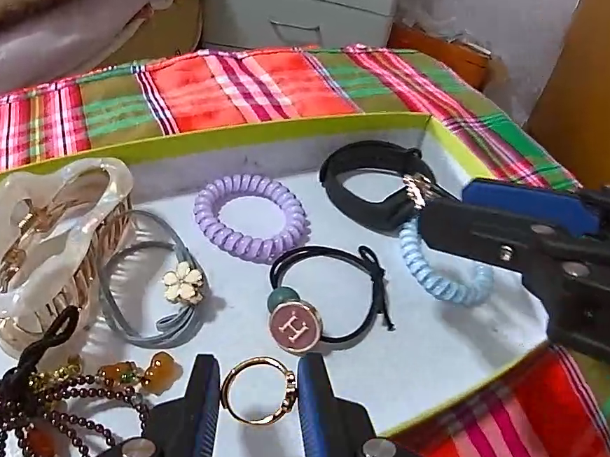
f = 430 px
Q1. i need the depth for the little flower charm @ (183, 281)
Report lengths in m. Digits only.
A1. 0.162

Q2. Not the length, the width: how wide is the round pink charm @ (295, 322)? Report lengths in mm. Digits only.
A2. 21

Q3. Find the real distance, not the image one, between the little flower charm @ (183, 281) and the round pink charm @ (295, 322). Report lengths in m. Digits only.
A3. 0.045

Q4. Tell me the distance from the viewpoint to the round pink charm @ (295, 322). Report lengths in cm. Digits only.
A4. 16.0

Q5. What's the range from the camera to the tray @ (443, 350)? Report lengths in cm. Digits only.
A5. 17.2

